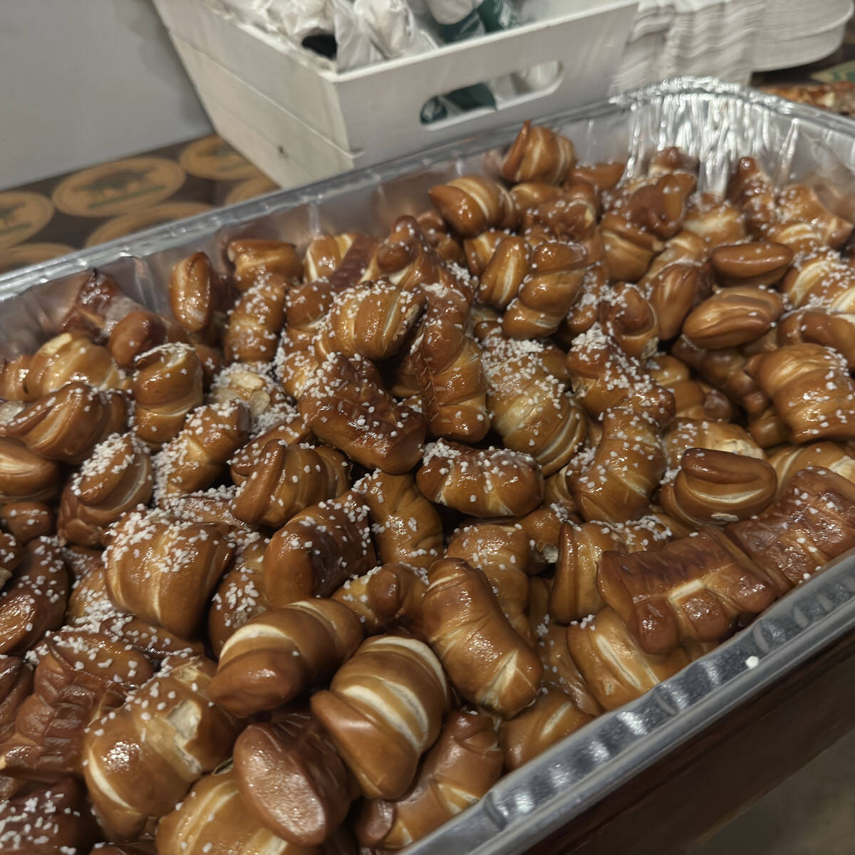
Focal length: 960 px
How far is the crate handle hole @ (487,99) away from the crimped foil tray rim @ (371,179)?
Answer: Approximately 0.093 metres.
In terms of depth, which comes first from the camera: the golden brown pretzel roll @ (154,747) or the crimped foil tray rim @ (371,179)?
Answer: The golden brown pretzel roll.
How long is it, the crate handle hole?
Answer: Approximately 0.084 metres.
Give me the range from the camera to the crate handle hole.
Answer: Approximately 0.536 metres.
